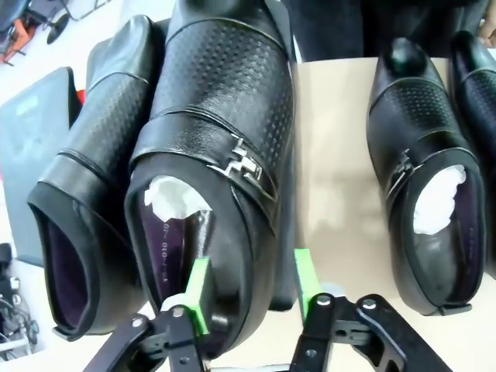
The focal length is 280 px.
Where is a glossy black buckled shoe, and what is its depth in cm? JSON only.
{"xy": [212, 150], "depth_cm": 12.6}
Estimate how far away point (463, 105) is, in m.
0.22
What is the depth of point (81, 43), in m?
1.84
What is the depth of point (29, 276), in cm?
173.2
